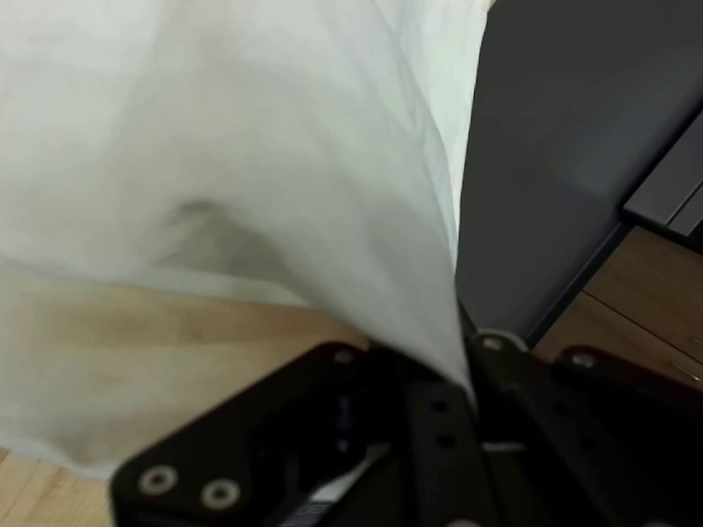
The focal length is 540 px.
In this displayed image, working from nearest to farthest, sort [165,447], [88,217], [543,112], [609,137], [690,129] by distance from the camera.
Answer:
[165,447] → [88,217] → [543,112] → [609,137] → [690,129]

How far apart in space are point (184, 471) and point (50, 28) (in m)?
0.19

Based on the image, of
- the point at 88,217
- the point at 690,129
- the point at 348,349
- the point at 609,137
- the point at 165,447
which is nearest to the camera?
the point at 165,447

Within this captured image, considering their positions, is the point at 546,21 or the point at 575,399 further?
the point at 546,21

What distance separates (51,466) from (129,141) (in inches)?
8.57

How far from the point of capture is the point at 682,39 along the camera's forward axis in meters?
1.87

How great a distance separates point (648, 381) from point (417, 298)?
0.195 feet

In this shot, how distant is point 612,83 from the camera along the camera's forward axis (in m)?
1.78

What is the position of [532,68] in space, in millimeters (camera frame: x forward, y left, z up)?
(1559, -516, 560)

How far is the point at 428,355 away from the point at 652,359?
2.10 m

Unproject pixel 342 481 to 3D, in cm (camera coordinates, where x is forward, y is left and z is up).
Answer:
(11.9, 0.2, -4.8)

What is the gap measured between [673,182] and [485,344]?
2.29 metres

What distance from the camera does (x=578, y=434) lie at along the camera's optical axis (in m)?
0.09

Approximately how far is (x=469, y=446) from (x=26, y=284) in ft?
0.70

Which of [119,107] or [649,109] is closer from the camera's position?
[119,107]

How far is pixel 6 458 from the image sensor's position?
292 millimetres

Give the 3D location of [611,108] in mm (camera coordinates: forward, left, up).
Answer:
(1843, -875, 522)

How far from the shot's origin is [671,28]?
1811mm

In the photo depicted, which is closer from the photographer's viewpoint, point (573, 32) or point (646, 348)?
point (573, 32)

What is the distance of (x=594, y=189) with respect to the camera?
6.585 feet

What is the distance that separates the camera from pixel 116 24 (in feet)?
0.67

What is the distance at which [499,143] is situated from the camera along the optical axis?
1.63 metres

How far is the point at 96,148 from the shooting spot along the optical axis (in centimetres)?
20.5
